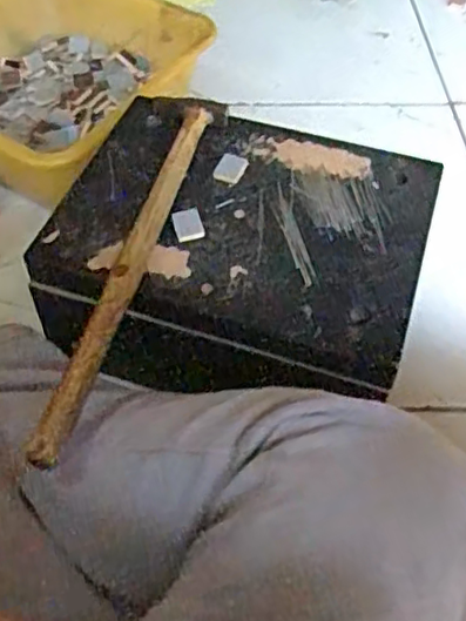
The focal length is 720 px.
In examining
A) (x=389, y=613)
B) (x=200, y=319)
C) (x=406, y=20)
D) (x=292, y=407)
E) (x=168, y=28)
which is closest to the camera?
(x=389, y=613)

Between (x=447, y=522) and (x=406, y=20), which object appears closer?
(x=447, y=522)

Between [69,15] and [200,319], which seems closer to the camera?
[200,319]

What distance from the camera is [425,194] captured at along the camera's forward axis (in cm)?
57.1

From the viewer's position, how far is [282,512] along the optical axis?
0.346 metres

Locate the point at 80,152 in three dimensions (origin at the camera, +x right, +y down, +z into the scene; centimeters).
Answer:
(-13.2, -13.7, 60.8)

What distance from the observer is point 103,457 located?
16.97 inches

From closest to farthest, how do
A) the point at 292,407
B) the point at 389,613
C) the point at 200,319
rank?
the point at 389,613
the point at 292,407
the point at 200,319

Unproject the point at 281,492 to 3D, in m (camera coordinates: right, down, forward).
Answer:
(0.022, 0.083, 0.354)

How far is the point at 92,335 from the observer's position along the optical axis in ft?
1.536

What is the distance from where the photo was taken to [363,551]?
0.326 meters

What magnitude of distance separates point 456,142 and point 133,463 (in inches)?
22.47

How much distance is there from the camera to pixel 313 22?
94.4cm

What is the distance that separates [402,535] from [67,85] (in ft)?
2.039

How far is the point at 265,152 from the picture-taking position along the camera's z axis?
0.594 meters

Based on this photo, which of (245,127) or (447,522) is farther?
(245,127)

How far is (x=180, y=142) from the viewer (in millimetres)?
580

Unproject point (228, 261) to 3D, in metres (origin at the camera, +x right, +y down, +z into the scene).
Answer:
(-0.004, -0.037, 0.530)

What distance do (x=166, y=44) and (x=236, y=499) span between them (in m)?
0.549

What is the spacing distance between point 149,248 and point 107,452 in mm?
155

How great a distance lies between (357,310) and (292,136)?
180 mm

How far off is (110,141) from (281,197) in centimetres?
16.0

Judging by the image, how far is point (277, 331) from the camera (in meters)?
0.514
